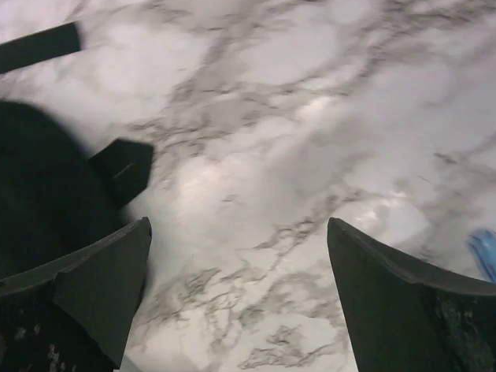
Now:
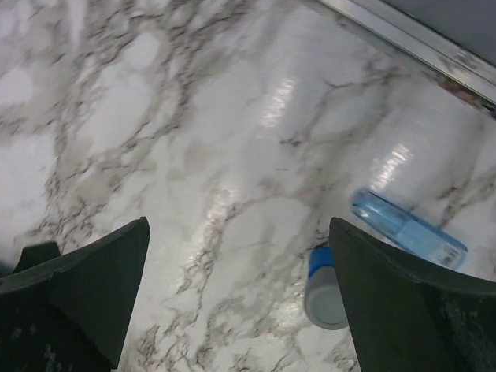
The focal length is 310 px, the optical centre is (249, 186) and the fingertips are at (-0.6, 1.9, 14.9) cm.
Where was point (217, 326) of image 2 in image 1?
[279, 293]
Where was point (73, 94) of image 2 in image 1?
[254, 13]
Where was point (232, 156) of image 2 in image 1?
[383, 145]
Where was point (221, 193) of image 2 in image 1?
[353, 174]
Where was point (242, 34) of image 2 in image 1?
[457, 39]
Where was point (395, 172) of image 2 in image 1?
out of view
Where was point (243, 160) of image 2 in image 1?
[391, 154]
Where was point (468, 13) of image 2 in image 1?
out of view
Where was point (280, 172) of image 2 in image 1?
[420, 180]
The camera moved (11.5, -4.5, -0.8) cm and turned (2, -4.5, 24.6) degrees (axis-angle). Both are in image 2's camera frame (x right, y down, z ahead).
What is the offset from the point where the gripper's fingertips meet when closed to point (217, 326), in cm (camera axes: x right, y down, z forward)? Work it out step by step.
In image 1: (279, 293)
Lens distortion: small
With the camera's turn undone = (279, 293) rotated by (-2, 4.5, -24.6) degrees = (349, 279)
Disparity in x = 349 - 217 = 132 px
Pixels from centre = 349 - 249 = 100 px
Depth = (focal length · move right - pixels from centre · move ahead) / disparity = (310 · 11.5 - 100 · (-0.8)) / 132 = (3565 - (-80)) / 132 = 3645 / 132 = 27.6 cm
Right of the camera = (x - centre x) · depth / focal length = (217 - 249) · 27.6 / 310 = -2.8 cm
Down from the camera = (y - centre y) · depth / focal length = (326 - 186) · 27.6 / 310 = 12.5 cm
From the fingertips = (right, down, depth) - fingertips = (-2.8, 12.5, 27.6) - (-0.6, 1.9, 14.9) = (-2.2, 10.6, 12.7) cm
Between the fingers? no
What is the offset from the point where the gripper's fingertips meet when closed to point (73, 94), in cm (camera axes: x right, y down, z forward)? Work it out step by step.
In image 1: (254, 13)
Lens distortion: small
With the camera's turn undone = (254, 13) rotated by (-2, 4.5, -24.6) degrees = (209, 36)
Disparity in x = 209 - 73 = 136 px
Pixels from centre = 209 - 249 = -40 px
Depth = (focal length · move right - pixels from centre · move ahead) / disparity = (310 · 11.5 - (-40) · (-0.8)) / 136 = (3565 - 32) / 136 = 3533 / 136 = 26.0 cm
Right of the camera ≈ -15.0 cm
Down from the camera ≈ -7.9 cm
From the fingertips = (right, down, depth) - fingertips = (-15.0, -7.9, 26.0) - (-0.6, 1.9, 14.9) = (-14.4, -9.8, 11.1) cm
Between the fingers? no
